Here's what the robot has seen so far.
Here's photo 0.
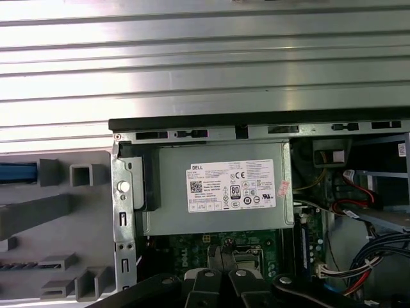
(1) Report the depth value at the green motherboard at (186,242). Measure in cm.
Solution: I'd estimate 35.8 centimetres.
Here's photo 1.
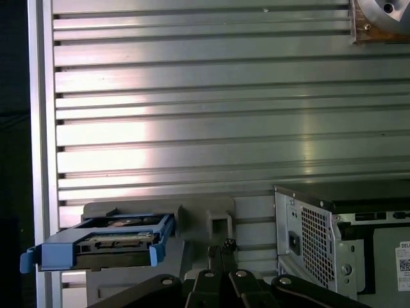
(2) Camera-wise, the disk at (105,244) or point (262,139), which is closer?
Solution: The disk at (105,244).
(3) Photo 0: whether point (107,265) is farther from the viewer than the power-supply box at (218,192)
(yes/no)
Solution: yes
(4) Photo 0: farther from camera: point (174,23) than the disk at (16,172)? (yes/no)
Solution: yes
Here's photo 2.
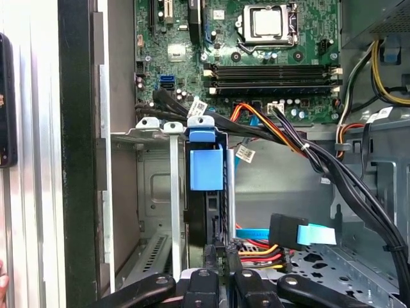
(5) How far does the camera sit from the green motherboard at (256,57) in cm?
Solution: 30.3 centimetres or so.
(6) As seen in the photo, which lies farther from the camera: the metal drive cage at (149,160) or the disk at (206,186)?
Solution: The metal drive cage is farther.
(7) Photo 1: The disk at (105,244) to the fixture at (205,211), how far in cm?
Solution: approx 17.3 centimetres
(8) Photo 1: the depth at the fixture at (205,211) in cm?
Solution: Close to 36.8 centimetres.
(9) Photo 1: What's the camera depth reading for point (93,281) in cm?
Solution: The depth is 35.6 centimetres.
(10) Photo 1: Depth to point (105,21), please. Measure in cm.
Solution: 37.6 centimetres.
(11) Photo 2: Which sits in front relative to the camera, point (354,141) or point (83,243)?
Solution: Should be point (83,243).
